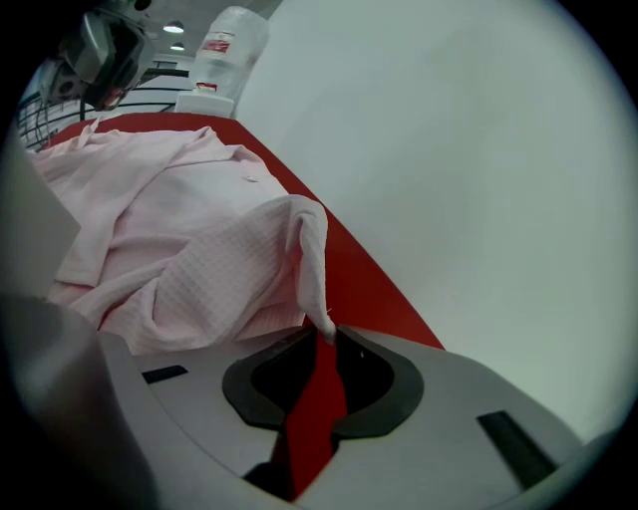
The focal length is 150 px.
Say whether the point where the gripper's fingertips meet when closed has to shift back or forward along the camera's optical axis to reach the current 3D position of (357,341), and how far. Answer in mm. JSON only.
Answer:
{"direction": "back", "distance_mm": 28}

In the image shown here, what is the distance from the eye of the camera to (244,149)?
0.839 ft

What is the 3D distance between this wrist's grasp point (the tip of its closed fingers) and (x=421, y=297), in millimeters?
224

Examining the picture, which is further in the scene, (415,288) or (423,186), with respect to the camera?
(415,288)

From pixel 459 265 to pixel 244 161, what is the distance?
438mm

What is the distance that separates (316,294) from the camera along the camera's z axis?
0.097 meters

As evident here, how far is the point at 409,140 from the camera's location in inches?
7.81

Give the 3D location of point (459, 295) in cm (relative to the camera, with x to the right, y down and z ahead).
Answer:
(22.1, 7.1, 19.7)

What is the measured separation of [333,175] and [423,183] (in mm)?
180

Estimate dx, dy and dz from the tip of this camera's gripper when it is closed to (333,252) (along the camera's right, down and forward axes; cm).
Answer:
(1.9, -5.3, 13.0)

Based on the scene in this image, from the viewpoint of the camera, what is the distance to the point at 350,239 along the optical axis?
0.951ft

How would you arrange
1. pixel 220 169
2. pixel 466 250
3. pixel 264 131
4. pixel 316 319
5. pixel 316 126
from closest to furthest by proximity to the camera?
pixel 316 319 → pixel 466 250 → pixel 220 169 → pixel 316 126 → pixel 264 131

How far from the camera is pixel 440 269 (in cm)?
21.3

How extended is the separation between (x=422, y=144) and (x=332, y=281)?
258 mm

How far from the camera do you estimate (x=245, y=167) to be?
0.254 metres

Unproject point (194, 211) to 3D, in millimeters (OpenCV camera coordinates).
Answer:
(-151, -47, 138)

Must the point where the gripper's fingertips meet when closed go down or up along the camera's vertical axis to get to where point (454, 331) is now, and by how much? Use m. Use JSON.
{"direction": "down", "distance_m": 0.090}

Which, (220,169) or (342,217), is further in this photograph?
(342,217)

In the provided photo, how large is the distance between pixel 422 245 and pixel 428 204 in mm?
68

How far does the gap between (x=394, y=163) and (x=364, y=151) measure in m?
0.065

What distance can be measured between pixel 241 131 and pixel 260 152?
21.5 cm

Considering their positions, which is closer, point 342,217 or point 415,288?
point 415,288

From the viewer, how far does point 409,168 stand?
212 millimetres

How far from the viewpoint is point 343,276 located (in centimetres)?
21.1

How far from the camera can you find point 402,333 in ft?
0.622

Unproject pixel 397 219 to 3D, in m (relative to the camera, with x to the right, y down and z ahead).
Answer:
(0.123, -0.057, 0.245)

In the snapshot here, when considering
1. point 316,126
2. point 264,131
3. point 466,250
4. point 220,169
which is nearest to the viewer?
point 466,250
